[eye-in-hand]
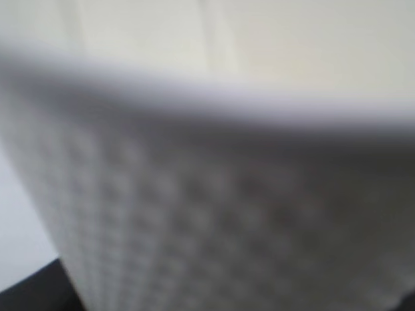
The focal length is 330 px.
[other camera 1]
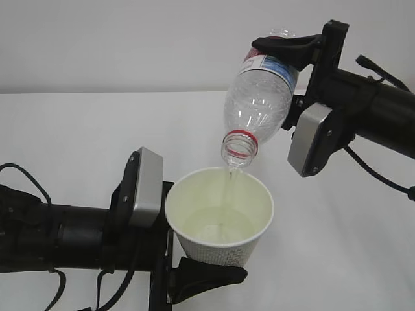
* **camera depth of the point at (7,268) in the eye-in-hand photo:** 244 mm
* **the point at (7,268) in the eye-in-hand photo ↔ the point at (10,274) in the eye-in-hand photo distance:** 7 mm
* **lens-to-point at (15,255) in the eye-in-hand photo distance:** 254 mm
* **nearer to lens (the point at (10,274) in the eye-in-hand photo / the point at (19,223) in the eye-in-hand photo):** the point at (10,274) in the eye-in-hand photo
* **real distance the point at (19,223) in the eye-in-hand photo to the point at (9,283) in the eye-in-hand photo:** 61 mm
